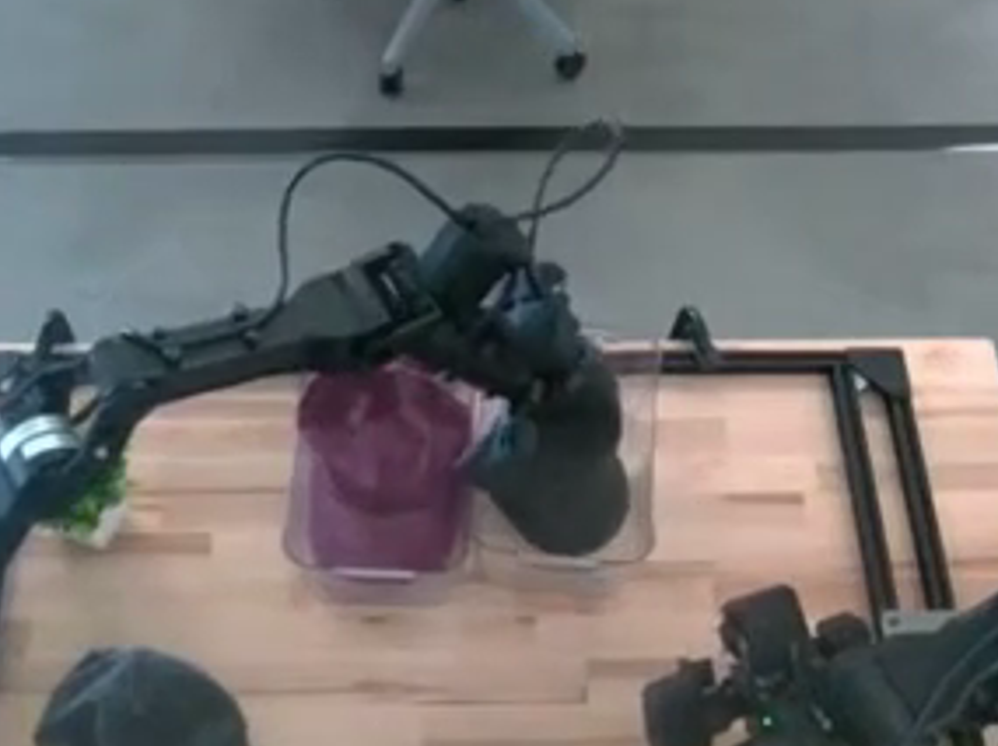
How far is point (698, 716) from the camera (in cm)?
82.3
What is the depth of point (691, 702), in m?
0.82
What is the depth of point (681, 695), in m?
0.82
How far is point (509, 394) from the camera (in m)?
0.93
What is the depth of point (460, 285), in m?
0.84
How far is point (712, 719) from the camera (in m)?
0.84
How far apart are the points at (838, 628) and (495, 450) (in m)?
0.30
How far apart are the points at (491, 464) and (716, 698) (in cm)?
25.4
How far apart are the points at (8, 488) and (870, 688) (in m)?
0.58
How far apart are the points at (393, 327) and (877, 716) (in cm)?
42.6
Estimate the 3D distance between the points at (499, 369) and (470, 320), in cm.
4.5
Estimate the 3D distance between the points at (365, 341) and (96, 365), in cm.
19.4
